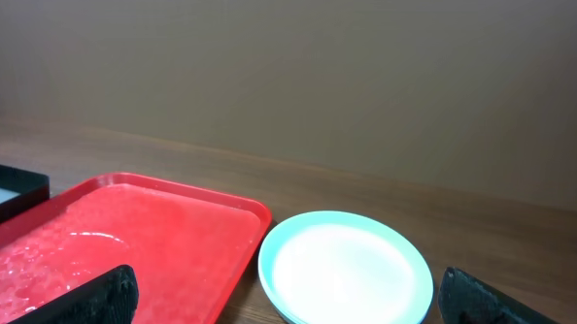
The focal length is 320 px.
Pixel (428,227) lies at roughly 46.4 cm from the camera.
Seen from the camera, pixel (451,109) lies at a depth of 54.3 cm.
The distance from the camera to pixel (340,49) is 55.1 cm.
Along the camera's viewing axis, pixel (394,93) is 55.6 cm out.
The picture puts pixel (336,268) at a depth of 35.6 cm.
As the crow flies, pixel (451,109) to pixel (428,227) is 21.7 cm.
